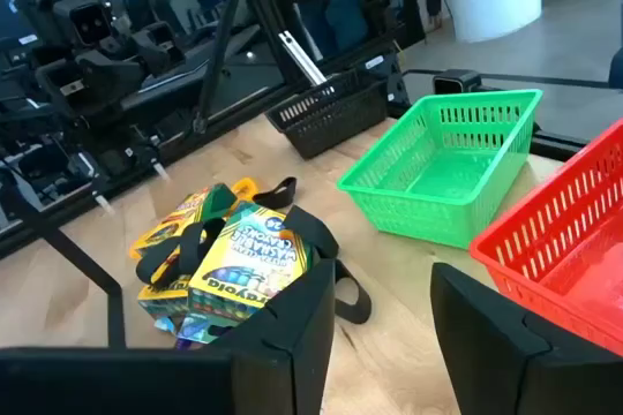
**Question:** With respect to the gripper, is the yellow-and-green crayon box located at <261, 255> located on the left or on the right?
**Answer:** Left.

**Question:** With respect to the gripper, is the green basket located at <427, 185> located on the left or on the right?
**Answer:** Right.

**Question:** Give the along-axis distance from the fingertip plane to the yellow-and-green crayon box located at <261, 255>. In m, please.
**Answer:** About 0.174 m.

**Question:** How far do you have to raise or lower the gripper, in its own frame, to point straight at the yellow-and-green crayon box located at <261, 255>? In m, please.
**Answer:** Down 0.081 m.

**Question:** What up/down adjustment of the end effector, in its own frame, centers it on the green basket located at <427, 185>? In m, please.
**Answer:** Down 0.056 m.

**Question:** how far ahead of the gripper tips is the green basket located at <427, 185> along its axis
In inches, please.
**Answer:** About 11.5 in.

